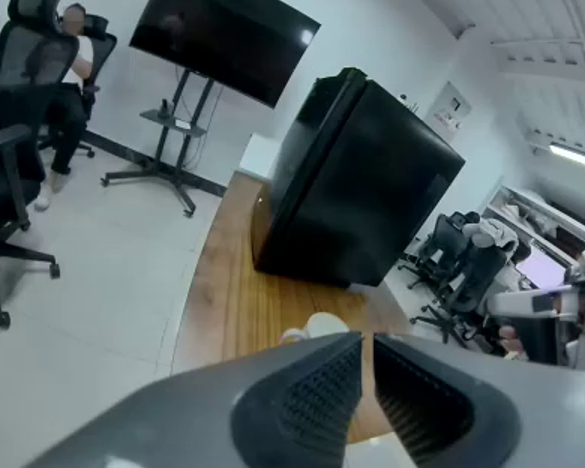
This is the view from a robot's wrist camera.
Looking at this photo, what's the depth of the container at <318, 329>? 356 millimeters or so.
What's the distance to the spot at <494, 191> from the camera position? Maybe 2441 millimeters.
closer to camera: the spot at <498, 101> or the spot at <485, 324>? That would be the spot at <485, 324>.
Roughly how much farther back than the spot at <540, 320> is the spot at <407, 231>? My estimate is 417 millimeters.
How much extra depth does the spot at <545, 221> have over the spot at <392, 210>? Depth difference is 1744 millimeters.
Give an estimate of the distance between the spot at <392, 210> and the container at <318, 329>. Somewhere around 329 millimeters.
